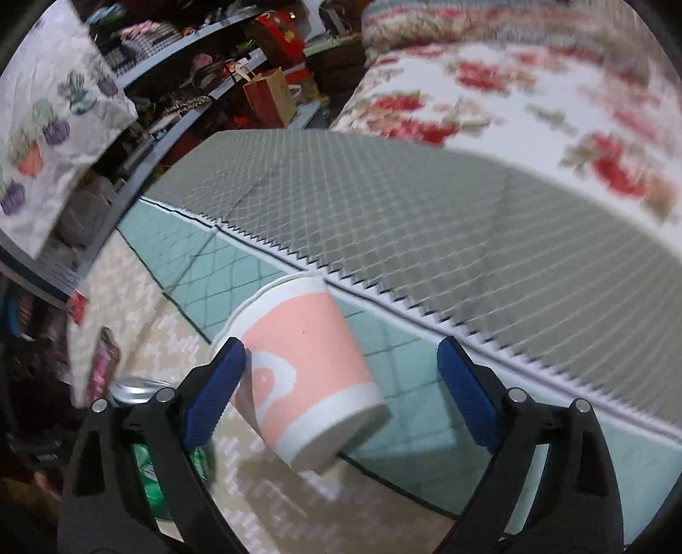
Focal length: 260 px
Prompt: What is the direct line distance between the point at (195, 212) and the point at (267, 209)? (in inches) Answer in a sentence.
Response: The direct distance between the point at (195, 212) and the point at (267, 209) works out to 4.9 inches.

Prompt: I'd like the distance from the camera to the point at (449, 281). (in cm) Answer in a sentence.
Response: Along the camera's viewing axis, the point at (449, 281) is 15.1 centimetres out.

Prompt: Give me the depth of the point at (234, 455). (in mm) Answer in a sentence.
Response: The point at (234, 455) appears at a camera distance of 129 millimetres.

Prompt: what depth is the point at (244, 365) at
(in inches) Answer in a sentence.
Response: In this image, the depth of the point at (244, 365) is roughly 4.4 inches.

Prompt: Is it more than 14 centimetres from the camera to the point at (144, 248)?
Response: yes

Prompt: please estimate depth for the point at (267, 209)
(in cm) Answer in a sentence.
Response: The point at (267, 209) appears at a camera distance of 24.1 centimetres.

